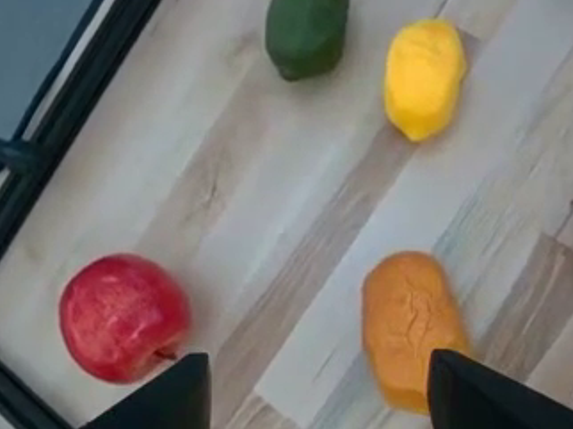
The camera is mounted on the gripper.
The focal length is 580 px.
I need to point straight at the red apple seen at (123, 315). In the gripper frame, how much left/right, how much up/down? 96 millimetres to the left / 83 millimetres down.
